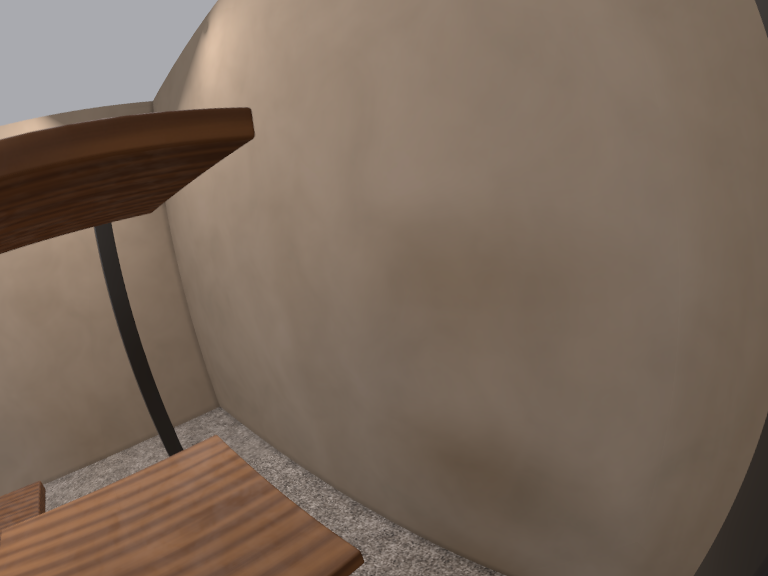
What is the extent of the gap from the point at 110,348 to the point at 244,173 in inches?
72.54

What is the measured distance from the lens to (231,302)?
198.9cm

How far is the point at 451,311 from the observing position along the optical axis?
965 mm

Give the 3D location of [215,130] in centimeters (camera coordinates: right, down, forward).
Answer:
(-13.3, -12.4, 25.8)

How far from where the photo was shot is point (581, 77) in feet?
1.892

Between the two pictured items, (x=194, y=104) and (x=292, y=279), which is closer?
(x=292, y=279)

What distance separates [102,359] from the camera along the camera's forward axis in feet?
7.177

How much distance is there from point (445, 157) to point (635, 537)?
1.142 meters

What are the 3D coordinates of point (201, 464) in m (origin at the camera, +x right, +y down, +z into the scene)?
(-0.345, 0.334, 0.598)

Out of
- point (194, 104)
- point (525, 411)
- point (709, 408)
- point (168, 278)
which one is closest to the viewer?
point (709, 408)

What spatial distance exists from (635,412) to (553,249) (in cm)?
41.5

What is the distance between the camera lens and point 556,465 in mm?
849

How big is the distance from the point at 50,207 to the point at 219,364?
2.484 m

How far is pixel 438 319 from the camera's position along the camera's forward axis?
1.003 meters

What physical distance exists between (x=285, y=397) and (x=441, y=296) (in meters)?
1.216

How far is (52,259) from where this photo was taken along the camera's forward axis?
6.229 ft

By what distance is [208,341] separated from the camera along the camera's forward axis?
254.6cm

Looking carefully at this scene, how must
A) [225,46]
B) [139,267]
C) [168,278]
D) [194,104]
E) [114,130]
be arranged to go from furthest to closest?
[168,278], [139,267], [194,104], [225,46], [114,130]

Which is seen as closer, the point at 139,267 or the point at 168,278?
the point at 139,267

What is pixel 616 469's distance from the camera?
0.727 meters

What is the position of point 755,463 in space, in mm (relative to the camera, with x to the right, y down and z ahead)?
(107, 50, 61)

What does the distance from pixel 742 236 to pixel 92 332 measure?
3.252 metres

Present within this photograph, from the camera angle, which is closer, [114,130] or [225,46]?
[114,130]
